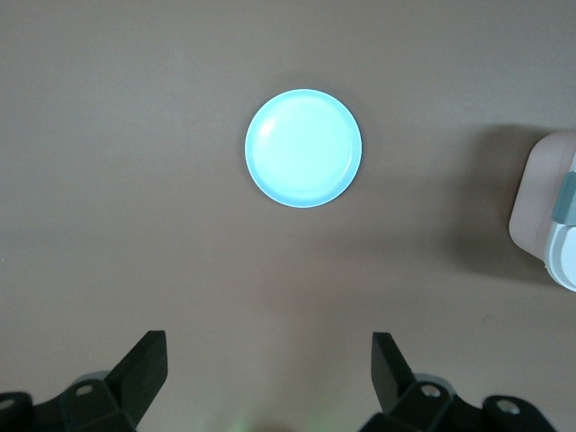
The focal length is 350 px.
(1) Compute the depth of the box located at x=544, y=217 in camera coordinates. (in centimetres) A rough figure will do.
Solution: 48 centimetres
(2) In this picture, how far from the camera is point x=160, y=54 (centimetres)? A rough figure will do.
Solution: 54 centimetres
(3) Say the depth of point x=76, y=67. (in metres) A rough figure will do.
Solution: 0.55 metres
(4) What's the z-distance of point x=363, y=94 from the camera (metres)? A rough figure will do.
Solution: 0.55 metres
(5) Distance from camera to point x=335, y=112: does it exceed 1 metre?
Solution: No
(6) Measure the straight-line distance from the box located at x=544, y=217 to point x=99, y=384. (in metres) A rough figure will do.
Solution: 0.56 metres
